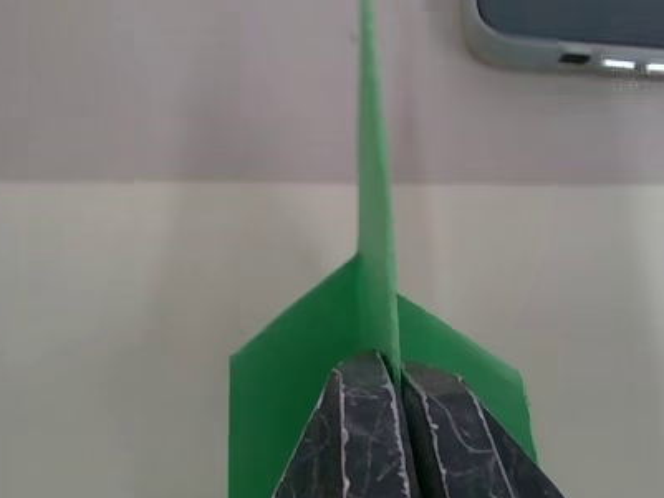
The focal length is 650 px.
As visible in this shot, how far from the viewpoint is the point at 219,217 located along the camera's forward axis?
17.4 cm

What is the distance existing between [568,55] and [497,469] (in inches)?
6.89

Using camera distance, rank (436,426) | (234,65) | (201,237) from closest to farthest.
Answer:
(436,426) < (201,237) < (234,65)

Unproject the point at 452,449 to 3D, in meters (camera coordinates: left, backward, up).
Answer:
(-0.013, -0.067, -0.021)

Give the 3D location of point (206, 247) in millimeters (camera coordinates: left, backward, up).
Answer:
(32, -169, 0)

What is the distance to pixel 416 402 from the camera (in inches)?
2.98

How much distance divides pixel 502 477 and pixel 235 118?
0.487 ft

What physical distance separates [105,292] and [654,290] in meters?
0.144

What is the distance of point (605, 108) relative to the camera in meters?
0.205

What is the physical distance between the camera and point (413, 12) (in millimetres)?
220

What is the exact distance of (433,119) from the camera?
0.197 metres

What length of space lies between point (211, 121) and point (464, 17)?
0.295 feet

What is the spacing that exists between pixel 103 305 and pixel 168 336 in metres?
0.019

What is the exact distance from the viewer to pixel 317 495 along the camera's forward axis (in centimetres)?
6.2

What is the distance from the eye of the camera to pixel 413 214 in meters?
0.179

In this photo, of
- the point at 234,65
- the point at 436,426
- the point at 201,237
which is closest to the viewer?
the point at 436,426

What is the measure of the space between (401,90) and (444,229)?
51 mm

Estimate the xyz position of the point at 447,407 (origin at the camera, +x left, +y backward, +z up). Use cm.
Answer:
(-1.4, -7.4, -1.8)

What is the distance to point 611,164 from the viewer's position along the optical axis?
0.635 feet

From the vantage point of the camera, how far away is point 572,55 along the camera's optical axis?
20.8cm

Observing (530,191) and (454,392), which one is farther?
(530,191)

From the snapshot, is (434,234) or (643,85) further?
(643,85)
